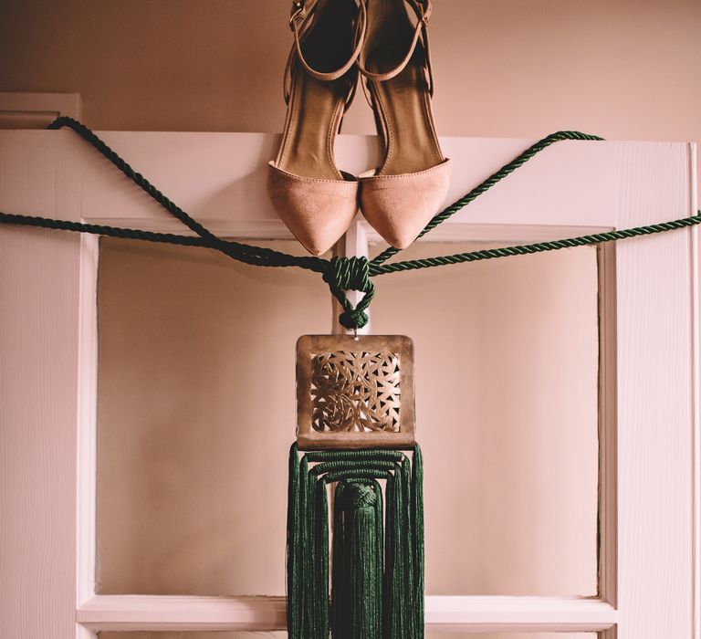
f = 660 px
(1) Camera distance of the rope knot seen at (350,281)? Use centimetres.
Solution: I'd estimate 64.5 cm.
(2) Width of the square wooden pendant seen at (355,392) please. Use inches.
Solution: roughly 4.4 in
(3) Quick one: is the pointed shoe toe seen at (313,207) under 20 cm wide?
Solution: Yes
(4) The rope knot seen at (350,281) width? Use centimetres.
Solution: Approximately 4.2 cm.
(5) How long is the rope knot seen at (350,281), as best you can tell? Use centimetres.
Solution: 7.0 cm or so.
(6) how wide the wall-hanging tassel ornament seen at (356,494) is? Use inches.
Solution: It measures about 5.0 in.
